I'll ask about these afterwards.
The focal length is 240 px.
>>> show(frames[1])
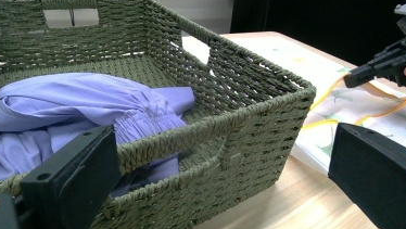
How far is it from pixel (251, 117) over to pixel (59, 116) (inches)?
6.2 inches
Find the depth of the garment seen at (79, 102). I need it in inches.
7.9 inches
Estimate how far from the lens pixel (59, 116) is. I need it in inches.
7.7 inches
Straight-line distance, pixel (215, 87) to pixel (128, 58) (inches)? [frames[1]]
9.5 inches
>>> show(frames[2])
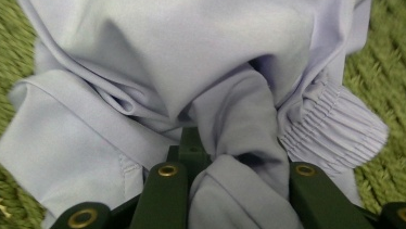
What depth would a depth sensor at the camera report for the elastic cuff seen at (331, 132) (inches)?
3.9 inches
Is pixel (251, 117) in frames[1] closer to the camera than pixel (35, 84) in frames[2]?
nope
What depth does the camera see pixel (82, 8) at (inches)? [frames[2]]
3.8 inches
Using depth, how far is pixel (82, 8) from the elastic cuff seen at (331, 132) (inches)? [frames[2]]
4.5 inches
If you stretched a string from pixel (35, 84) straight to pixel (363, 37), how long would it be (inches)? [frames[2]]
6.5 inches
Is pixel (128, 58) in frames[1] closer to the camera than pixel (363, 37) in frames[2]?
nope
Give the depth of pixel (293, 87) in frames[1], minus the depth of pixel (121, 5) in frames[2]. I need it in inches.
4.6 inches
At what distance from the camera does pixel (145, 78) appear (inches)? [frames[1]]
16.0 inches
